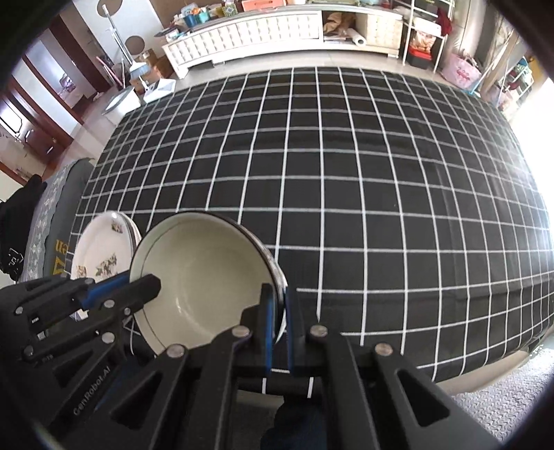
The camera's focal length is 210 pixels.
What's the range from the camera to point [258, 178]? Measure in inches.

Approximately 10.5 inches.

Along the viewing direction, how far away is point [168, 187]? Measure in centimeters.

29.2 centimeters.

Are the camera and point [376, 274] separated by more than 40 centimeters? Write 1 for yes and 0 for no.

0

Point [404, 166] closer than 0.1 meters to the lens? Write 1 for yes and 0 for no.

0

